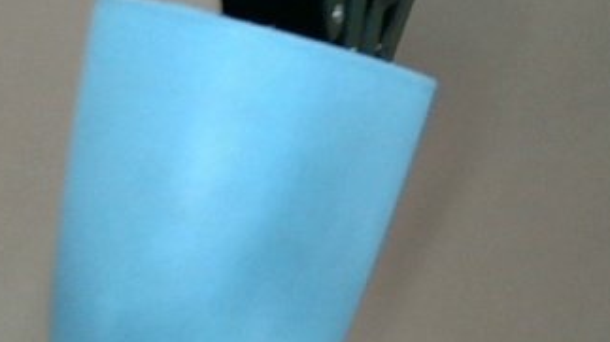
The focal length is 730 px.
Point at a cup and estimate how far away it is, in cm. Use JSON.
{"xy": [242, 152], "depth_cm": 15.5}
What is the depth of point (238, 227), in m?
0.16
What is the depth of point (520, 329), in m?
0.53
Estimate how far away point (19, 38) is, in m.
0.53
